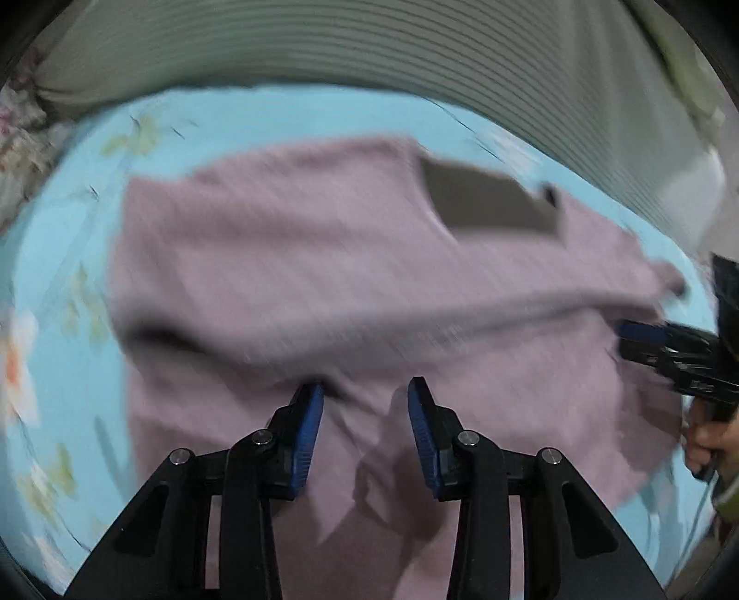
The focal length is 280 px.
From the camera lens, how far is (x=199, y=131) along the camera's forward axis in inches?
6.03

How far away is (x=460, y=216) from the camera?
151mm

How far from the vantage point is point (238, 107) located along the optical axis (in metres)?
0.167

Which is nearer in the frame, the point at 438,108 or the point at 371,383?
the point at 371,383

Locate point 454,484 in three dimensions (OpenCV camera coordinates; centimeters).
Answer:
(2.3, 4.6, 6.2)

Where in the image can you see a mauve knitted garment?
(323, 277)

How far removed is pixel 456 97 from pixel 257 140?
0.181 m

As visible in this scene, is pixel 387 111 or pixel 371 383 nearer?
pixel 371 383

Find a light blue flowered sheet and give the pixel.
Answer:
(60, 258)

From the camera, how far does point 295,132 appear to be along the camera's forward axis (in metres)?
0.165

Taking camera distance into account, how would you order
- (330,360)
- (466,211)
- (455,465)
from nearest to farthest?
1. (455,465)
2. (330,360)
3. (466,211)

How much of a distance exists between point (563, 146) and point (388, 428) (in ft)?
1.146

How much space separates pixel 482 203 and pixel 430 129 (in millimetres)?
83

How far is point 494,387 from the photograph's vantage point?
12.2 centimetres

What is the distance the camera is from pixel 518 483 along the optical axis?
6.2cm

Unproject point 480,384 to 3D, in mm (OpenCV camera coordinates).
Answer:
(53, 35, 122)

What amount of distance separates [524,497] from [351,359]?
84mm

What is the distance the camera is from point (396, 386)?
0.118 m

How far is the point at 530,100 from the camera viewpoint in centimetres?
19.6

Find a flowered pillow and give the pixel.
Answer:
(17,115)
